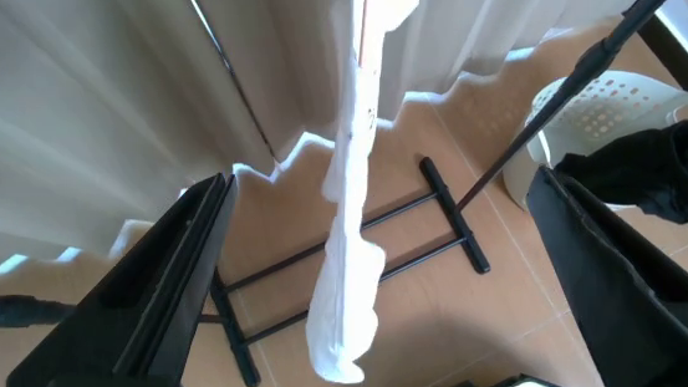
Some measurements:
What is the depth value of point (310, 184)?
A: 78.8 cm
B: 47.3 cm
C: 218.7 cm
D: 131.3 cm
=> D
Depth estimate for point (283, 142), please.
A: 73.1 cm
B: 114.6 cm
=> B
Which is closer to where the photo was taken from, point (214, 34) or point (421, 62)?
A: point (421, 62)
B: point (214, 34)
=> B
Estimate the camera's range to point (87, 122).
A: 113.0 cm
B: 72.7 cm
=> B
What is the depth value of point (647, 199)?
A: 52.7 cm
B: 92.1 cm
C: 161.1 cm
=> B
